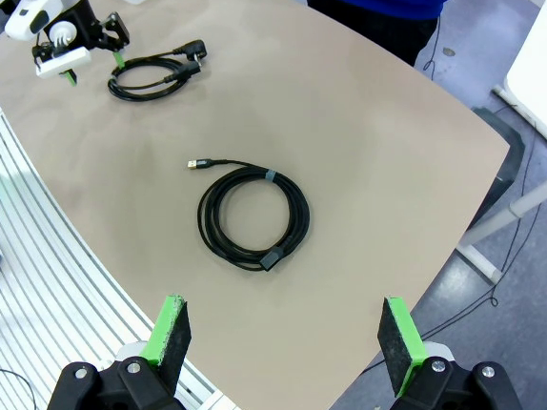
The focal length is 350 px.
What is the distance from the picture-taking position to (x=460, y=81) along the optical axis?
1.643m

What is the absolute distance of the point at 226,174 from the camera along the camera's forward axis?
19.01 inches

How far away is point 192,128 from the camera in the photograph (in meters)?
0.527

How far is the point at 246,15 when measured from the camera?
0.618 meters

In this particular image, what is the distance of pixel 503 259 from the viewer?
1.284m

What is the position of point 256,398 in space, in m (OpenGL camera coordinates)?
(-0.021, -0.245, -0.390)

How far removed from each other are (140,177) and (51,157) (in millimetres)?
197

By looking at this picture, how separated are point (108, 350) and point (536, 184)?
1915 mm

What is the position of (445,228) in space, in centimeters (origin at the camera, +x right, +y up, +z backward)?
(25.1, -3.2, -46.0)

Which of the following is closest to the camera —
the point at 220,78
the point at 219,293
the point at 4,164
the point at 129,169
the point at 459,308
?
the point at 219,293

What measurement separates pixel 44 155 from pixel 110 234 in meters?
0.225

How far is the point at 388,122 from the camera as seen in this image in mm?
521

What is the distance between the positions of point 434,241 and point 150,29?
0.660 metres

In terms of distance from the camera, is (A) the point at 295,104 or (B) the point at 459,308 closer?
(A) the point at 295,104

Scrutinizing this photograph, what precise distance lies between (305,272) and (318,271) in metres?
0.018

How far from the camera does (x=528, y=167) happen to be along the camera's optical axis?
144.5 cm

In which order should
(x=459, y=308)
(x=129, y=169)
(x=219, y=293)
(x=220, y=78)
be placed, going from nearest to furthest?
(x=219, y=293)
(x=129, y=169)
(x=220, y=78)
(x=459, y=308)

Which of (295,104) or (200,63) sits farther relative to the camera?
(200,63)

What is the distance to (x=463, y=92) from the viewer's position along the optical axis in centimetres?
161.4

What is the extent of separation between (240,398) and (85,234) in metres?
0.329

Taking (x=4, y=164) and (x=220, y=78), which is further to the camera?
(x=4, y=164)

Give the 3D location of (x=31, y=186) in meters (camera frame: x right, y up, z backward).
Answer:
(-0.567, 0.049, -0.670)

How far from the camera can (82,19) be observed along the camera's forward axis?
383 millimetres
